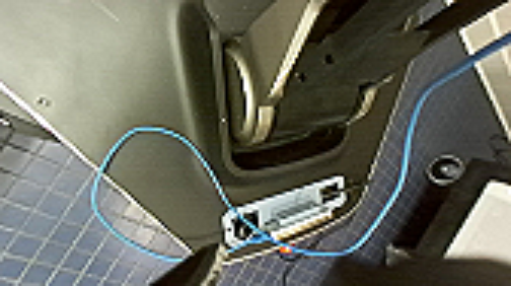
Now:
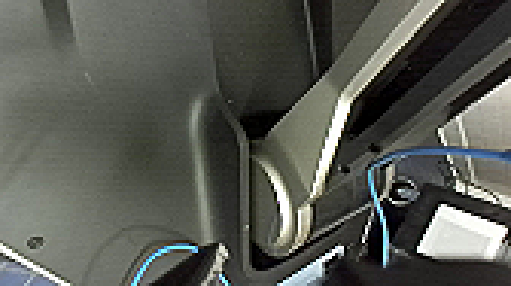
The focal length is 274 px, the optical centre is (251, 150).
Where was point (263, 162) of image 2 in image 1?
[231, 50]
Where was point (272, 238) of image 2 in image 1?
[241, 122]
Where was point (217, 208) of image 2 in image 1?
[198, 103]
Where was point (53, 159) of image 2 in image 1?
[56, 37]
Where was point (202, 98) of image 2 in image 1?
[183, 2]
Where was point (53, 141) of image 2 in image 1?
[56, 22]
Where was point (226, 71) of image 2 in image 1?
out of view
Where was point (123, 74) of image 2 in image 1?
out of view
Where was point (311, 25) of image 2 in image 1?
out of view
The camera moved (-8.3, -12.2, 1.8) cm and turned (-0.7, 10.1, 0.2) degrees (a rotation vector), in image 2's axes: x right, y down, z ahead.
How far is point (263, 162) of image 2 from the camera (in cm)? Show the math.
In image 1: (231, 50)
Lens distortion: small
Without the rotation = (231, 50) rotated by (0.7, -10.1, -0.2) degrees = (181, 43)
Shift in y = 43 - 162 = -119 px
Pixels from centre = 43 - 150 = -107 px
Depth = (focal length * move down - pixels from centre * move ahead) / shift = (274 * (-12.2) - (-107) * 1.8) / (-119) = (-3342.8 - (-192.6)) / (-119) = -3150.2 / (-119) = 26.5 cm
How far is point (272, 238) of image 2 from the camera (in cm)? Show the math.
In image 1: (241, 122)
Lens distortion: small
Without the rotation = (241, 122) rotated by (0.7, -10.1, -0.2) degrees = (192, 118)
Shift in y = 118 - 238 = -120 px
Pixels from centre = 118 - 150 = -32 px
Depth = (focal length * move down - pixels from centre * move ahead) / shift = (274 * (-12.2) - (-32) * 1.8) / (-120) = (-3342.8 - (-57.6)) / (-120) = -3285.2 / (-120) = 27.4 cm
